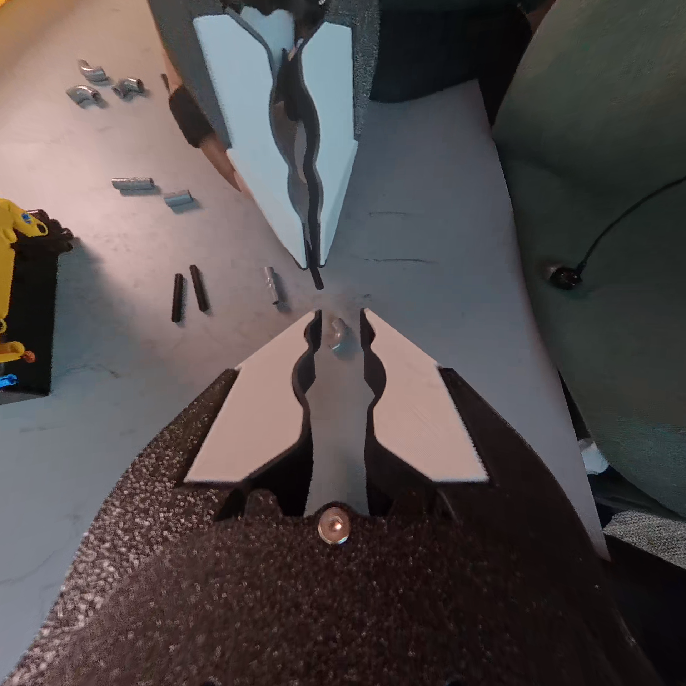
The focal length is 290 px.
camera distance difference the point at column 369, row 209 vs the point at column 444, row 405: 12 centimetres
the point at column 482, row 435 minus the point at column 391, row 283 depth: -12 centimetres
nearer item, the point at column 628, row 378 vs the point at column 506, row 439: the point at column 506, row 439
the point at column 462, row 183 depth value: 21 centimetres
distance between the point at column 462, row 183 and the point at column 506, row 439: 20 centimetres
